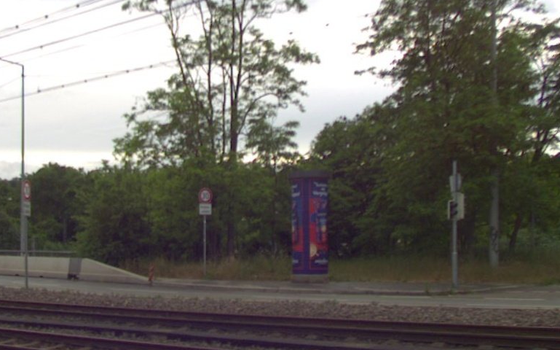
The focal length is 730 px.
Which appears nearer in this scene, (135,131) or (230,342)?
(230,342)

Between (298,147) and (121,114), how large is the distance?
10142 millimetres

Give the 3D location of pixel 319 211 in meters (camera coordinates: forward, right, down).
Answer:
(28.04, 1.42, 1.35)

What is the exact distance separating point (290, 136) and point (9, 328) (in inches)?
1070

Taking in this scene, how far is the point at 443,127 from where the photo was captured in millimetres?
30467

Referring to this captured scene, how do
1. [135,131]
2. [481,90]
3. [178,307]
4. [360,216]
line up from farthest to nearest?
[360,216] > [135,131] > [481,90] > [178,307]

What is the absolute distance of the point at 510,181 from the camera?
34228mm

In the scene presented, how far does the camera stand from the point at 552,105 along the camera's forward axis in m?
36.9

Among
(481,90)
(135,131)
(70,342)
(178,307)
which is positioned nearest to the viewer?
(70,342)

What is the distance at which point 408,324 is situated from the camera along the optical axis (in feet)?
40.8

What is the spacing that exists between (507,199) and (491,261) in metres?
2.78

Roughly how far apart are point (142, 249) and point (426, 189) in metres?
13.2

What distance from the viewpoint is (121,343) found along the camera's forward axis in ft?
34.5

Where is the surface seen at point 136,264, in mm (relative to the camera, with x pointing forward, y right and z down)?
(32622, -6576, 3945)

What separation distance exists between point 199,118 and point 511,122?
1227cm

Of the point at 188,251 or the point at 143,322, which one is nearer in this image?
the point at 143,322

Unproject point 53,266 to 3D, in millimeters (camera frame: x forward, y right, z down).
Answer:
(31472, -10175, 3951)

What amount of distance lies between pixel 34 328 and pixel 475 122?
69.4 feet

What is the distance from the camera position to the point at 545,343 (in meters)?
9.92

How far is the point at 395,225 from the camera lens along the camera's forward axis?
1399 inches

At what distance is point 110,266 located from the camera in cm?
3231

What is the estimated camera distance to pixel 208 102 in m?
33.4

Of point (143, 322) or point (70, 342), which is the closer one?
point (70, 342)
